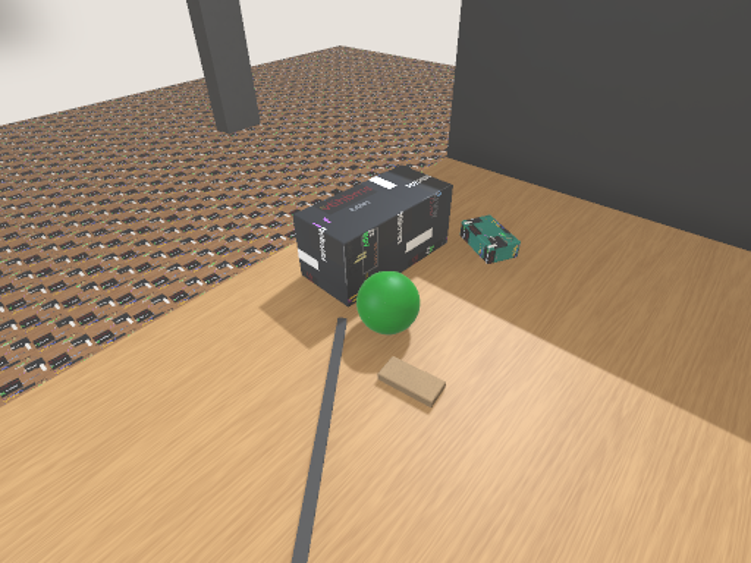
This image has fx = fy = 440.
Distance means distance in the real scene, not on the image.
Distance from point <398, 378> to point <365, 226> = 14.1 cm
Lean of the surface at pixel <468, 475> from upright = 90 degrees
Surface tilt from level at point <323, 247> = 90 degrees
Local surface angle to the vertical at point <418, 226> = 0 degrees
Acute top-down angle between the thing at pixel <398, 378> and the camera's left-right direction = 34 degrees
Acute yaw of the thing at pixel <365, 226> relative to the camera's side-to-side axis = 45 degrees
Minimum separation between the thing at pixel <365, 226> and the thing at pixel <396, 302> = 1.6 cm
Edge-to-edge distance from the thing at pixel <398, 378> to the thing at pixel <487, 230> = 17.3 cm
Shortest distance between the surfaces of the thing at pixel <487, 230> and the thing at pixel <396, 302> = 11.6 cm
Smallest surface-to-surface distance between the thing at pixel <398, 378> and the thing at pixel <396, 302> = 2.0 cm
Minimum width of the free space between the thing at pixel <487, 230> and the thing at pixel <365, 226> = 2.2 cm
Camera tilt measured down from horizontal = 39 degrees
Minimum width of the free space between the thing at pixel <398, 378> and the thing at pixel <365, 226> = 8.0 cm
